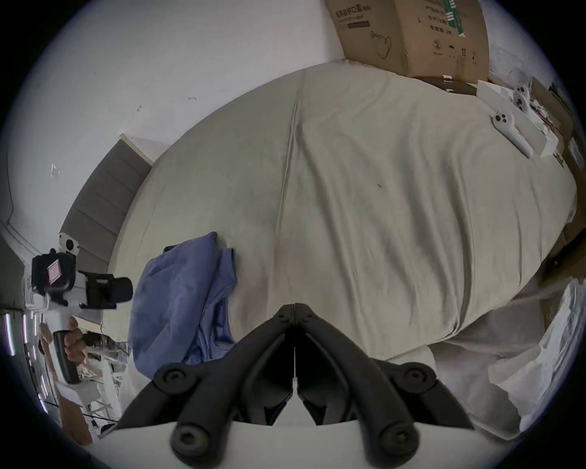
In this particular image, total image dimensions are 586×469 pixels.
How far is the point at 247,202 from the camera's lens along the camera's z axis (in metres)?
0.259

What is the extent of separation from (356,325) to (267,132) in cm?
40.0

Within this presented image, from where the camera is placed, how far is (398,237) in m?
0.153

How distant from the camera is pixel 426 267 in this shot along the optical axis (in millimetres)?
130

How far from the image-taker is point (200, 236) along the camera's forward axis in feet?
0.889

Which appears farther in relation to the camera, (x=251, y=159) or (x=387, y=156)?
(x=251, y=159)

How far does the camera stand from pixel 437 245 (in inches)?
5.20

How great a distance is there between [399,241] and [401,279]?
0.127 feet

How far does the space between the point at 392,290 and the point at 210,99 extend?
1.212 metres

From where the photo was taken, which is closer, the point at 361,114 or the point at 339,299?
the point at 339,299

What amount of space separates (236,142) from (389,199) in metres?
0.386

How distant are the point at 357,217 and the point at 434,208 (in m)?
0.092

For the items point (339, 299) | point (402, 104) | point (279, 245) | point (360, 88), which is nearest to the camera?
point (339, 299)

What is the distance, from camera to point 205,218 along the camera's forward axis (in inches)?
11.28

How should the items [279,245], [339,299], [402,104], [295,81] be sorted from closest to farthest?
[339,299]
[279,245]
[402,104]
[295,81]

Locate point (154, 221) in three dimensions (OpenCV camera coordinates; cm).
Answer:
(-40.2, -4.0, 39.9)

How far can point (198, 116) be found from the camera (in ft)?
2.701

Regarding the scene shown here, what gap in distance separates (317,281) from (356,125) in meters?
0.272

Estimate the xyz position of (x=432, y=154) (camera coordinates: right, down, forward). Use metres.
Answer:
(0.197, -0.113, 0.175)

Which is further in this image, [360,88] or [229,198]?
[360,88]

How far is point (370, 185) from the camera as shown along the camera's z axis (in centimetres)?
19.2

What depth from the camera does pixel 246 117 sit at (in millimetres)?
473

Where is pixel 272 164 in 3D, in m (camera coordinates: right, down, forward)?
(-0.035, -0.121, 0.281)
